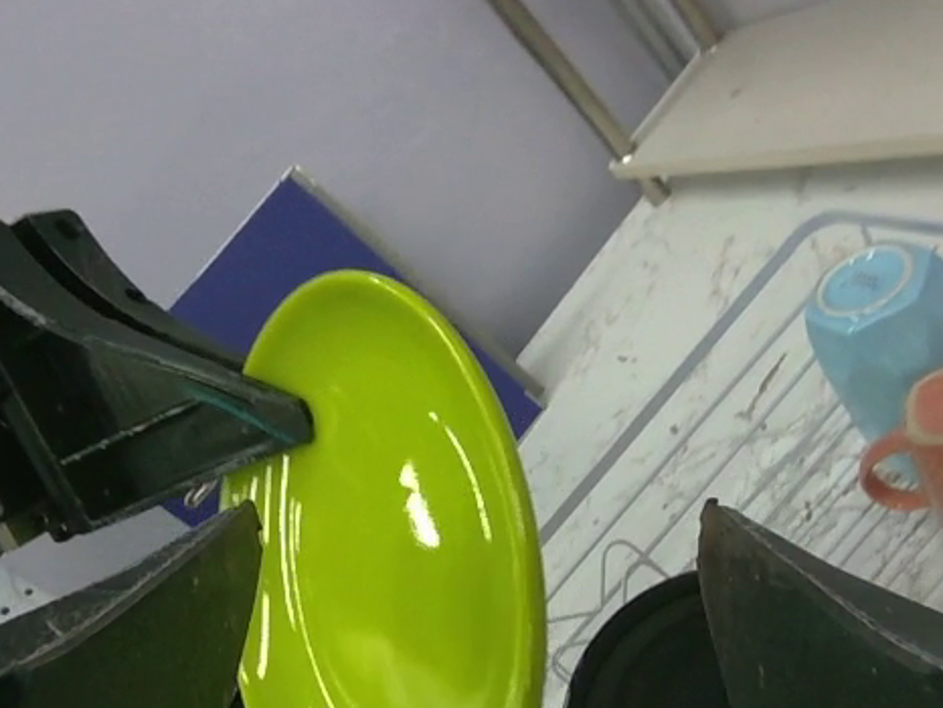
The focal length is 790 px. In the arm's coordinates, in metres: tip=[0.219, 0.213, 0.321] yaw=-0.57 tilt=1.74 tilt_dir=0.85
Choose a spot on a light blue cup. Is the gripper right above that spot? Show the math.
Light blue cup: at (893, 316)
Spot straight below the gripper: (488, 533)
Gap right in the image ≈ 0.093 m
Gap up in the image ≈ 0.203 m
Image right, in the arm's axes = (cos(yaw), sin(yaw)) = (cos(-0.57), sin(-0.57)) = (0.842, -0.540)
Image up, in the arm's axes = (-sin(yaw), cos(yaw)) = (0.540, 0.842)
Move = gap right × image right + gap up × image up = 0.093 × (0.842, -0.540) + 0.203 × (0.540, 0.842) = (0.188, 0.121) m
Goal = tip + move = (0.219, 0.213) + (0.188, 0.121) = (0.407, 0.334) m
Distance to move = √(0.188² + 0.121²) = 0.224 m
Lined up (within 0.02 m)? 0.224 ≥ 0.02, so no
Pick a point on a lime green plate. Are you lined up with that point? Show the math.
Lime green plate: at (395, 650)
Spot straight below the gripper: (488, 533)
Gap right in the image ≈ -0.062 m
Gap up in the image ≈ 0.023 m (measured parallel to the ground, though from here the point appears below the landing spot)
Image right, in the arm's axes = (cos(yaw), sin(yaw)) = (cos(-0.57), sin(-0.57)) = (0.842, -0.540)
Image up, in the arm's axes = (-sin(yaw), cos(yaw)) = (0.540, 0.842)
Move = gap right × image right + gap up × image up = -0.062 × (0.842, -0.540) + 0.023 × (0.540, 0.842) = (-0.040, 0.053) m
Goal = tip + move = (0.219, 0.213) + (-0.040, 0.053) = (0.179, 0.266) m
Distance to move = √((-0.040)² + 0.053²) = 0.066 m
Lined up (within 0.02 m)? 0.066 ≥ 0.02, so no
